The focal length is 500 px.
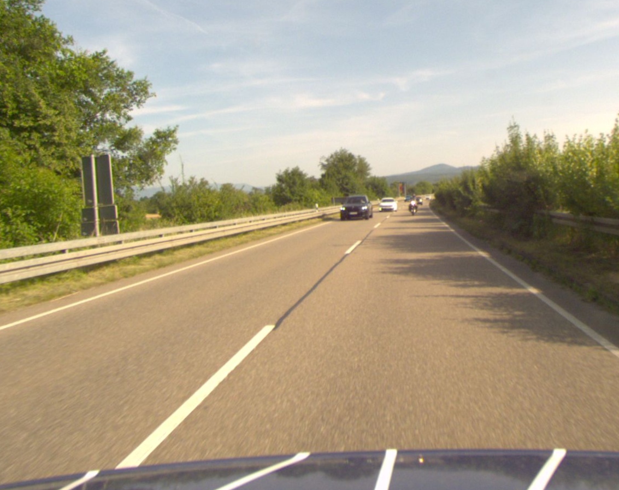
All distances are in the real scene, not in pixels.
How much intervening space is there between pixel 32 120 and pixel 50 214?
15.8m

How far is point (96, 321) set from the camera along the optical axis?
8158mm

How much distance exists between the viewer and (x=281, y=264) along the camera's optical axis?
1333cm

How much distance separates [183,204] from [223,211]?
2178 mm

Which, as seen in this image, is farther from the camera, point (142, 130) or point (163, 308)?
point (142, 130)

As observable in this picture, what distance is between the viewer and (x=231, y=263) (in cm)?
1425

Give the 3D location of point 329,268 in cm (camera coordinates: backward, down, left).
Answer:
(-1219, 54, -59)

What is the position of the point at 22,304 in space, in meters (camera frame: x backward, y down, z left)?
(-9.45, 0.94, 4.68)

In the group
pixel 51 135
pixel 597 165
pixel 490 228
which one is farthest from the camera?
pixel 51 135

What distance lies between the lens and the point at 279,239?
71.1 feet

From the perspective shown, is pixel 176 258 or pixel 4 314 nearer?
pixel 4 314

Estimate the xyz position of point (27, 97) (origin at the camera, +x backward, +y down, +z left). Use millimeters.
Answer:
(-29808, -8237, 15098)

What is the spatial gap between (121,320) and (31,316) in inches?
67.2

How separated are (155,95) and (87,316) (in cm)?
3386

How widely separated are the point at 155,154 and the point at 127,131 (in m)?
4.73

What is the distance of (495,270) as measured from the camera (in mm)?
10316

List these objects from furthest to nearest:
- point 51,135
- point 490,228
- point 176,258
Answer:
point 51,135 > point 490,228 > point 176,258

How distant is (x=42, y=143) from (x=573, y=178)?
1158 inches

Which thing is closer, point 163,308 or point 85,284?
point 163,308

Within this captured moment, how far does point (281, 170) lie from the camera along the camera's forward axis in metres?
55.1

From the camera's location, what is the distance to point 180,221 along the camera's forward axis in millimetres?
27125

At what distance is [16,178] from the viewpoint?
54.2 feet

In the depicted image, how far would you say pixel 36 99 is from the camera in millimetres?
29723
